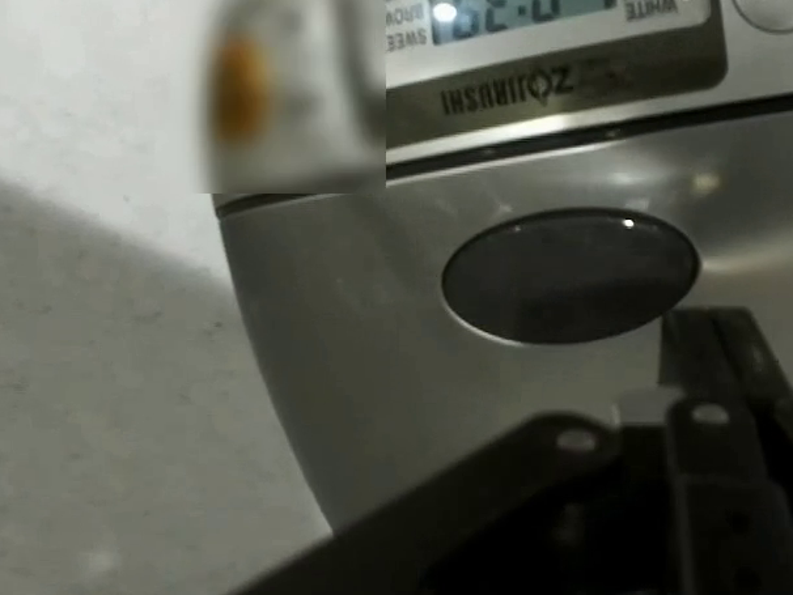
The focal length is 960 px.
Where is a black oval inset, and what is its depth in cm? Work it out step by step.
Position in the image: (564, 277)
Edges: (442, 281), (697, 272)
Size in the image = sqrt((697 - 442)^2 + (281 - 272)^2) = 255 px
Real size: about 5.9 cm
Depth = focal length * real size / size in the image = 960 * 5.9 / 255 = 22.2 cm
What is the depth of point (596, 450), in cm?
12.1
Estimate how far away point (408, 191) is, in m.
0.22
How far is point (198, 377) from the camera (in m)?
0.54
